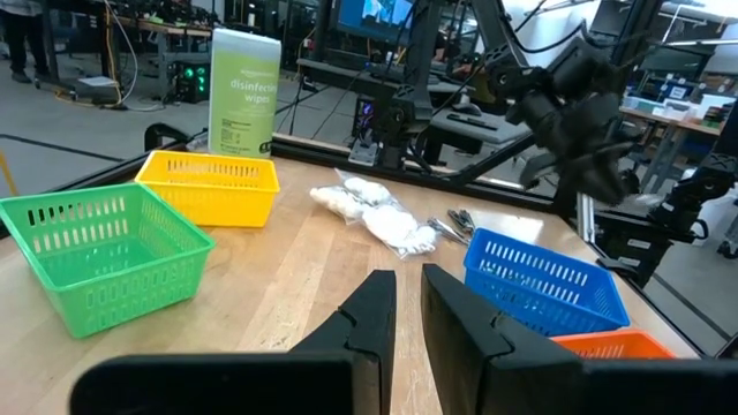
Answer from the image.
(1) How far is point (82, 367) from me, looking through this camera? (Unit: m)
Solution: 0.256m
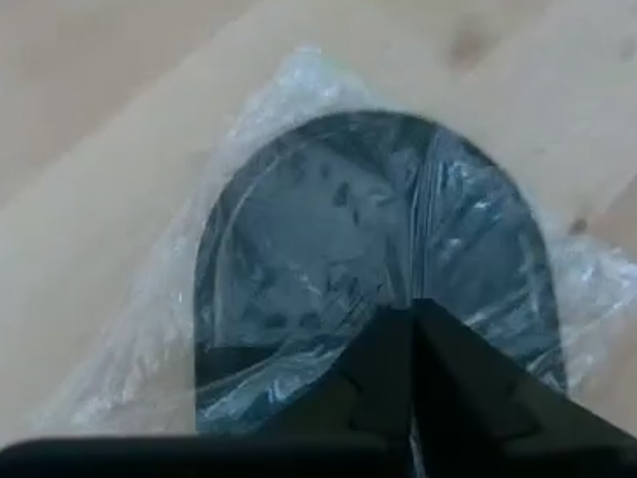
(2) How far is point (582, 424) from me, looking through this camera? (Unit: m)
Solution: 0.060m
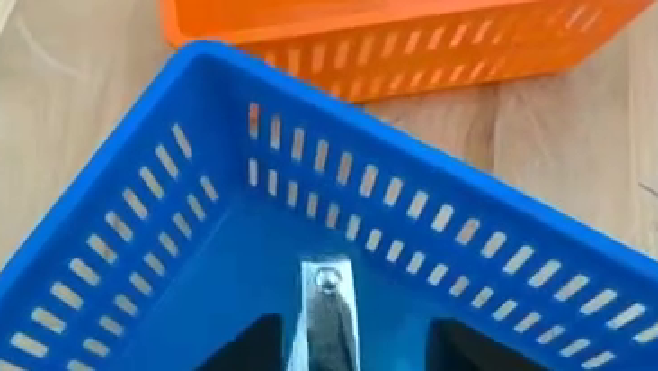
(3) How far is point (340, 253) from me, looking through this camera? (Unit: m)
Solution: 0.184m
